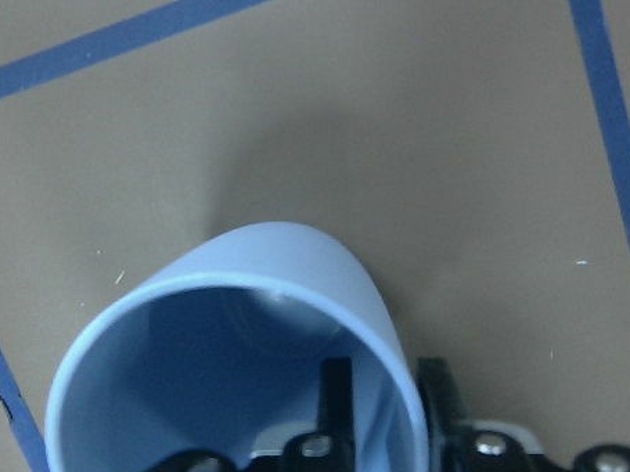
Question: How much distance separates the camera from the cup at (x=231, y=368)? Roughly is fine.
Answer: From the lens, the cup at (x=231, y=368) is about 22cm away.

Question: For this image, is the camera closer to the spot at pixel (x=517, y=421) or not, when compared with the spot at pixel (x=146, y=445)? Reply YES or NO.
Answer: NO.

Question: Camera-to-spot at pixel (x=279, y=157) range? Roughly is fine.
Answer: Seen from the camera, the spot at pixel (x=279, y=157) lies at a depth of 22cm.

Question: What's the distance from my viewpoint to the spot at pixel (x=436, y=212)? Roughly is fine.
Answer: Relative to the camera, the spot at pixel (x=436, y=212) sits at a depth of 22cm.

